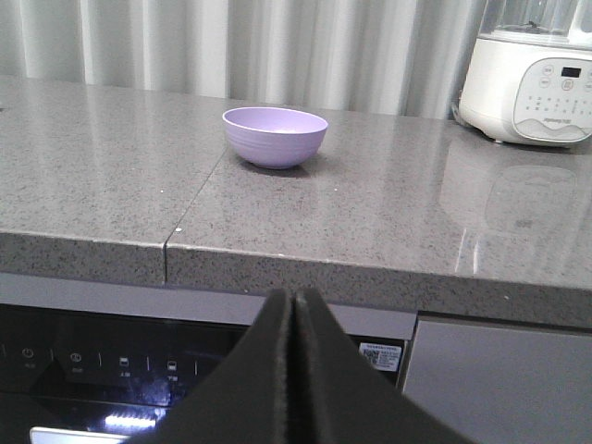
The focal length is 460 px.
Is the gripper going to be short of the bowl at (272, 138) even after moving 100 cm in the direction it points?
no

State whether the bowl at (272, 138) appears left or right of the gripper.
Left, judging by the image.

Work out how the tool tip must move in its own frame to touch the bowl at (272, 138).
The gripper should go 2.2 cm left, 4.4 cm down and 42.3 cm forward.

